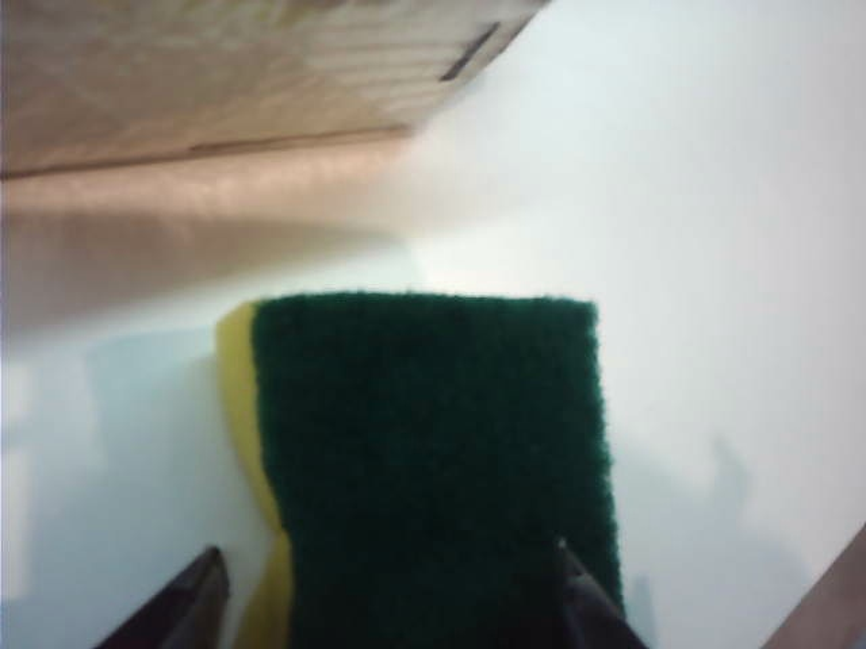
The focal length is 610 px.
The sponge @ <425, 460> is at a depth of 0.099m.
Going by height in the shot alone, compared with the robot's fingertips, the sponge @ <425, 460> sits higher.
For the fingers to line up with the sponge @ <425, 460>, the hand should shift 0.006m right.
